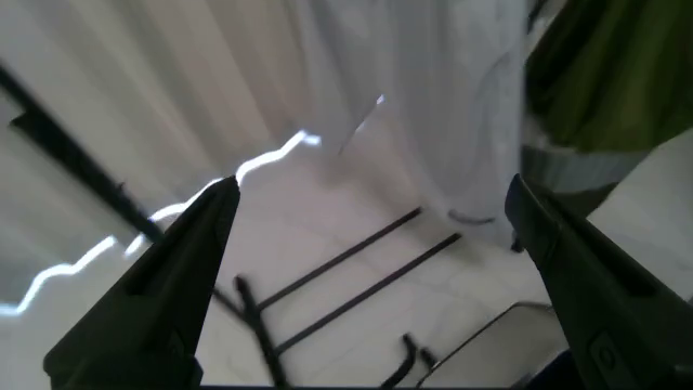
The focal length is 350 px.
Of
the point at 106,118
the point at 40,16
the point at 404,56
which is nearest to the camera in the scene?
the point at 404,56

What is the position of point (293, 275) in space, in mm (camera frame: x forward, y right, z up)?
(1064, -152, -230)

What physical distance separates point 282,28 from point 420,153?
0.774m

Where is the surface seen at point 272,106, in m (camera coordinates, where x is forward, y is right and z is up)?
(1.349, -0.276, 0.354)

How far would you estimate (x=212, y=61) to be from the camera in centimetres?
113.1

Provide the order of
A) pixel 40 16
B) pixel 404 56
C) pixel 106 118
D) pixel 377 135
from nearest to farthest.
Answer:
pixel 404 56
pixel 40 16
pixel 106 118
pixel 377 135

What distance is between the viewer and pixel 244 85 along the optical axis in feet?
4.043

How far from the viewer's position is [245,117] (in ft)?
4.312

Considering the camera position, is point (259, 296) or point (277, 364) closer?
point (277, 364)

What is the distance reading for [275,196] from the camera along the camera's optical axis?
50.65 inches

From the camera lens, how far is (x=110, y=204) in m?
0.498

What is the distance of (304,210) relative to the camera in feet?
3.993

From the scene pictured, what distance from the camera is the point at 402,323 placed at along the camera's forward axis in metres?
0.911

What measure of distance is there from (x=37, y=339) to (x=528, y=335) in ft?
4.481

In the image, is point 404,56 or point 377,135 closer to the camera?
point 404,56

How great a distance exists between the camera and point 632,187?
1.029 m

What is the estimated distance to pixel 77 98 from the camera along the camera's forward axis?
98.7cm

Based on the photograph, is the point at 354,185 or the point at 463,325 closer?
the point at 463,325

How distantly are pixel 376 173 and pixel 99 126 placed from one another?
2.936 ft

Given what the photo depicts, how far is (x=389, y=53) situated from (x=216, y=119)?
35.41 inches

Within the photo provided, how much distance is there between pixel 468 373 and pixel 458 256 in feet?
1.482

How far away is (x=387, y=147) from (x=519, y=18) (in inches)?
38.31

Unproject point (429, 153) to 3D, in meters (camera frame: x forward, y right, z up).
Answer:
(0.642, 0.154, 0.083)
